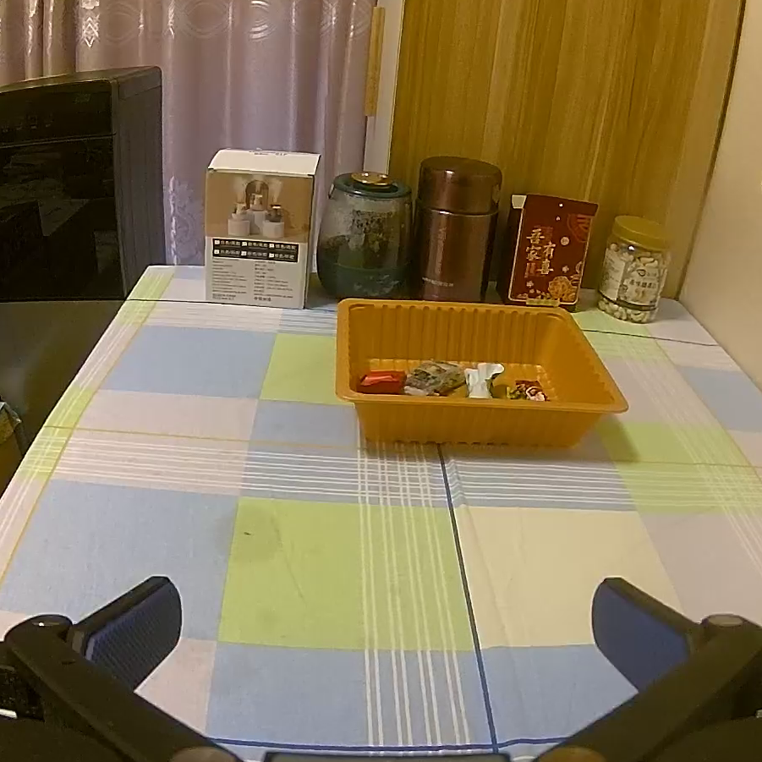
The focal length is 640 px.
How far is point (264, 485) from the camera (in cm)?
53.6
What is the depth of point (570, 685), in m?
0.39
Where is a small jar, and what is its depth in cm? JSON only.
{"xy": [637, 251], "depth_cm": 83.3}
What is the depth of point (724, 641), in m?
0.08
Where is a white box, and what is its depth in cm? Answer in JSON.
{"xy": [260, 194], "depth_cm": 72.2}
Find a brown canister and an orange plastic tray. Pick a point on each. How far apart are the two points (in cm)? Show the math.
Brown canister: at (457, 189), depth ≈ 77.2 cm
Orange plastic tray: at (383, 335), depth ≈ 72.1 cm
Gap across the image ≈ 22.1 cm
Depth gap = 77.2 − 72.1 = 5.1 cm
Straight-line distance = √(gap across the image² + depth gap²) = √(22.1² + 5.1²) = 22.7 cm
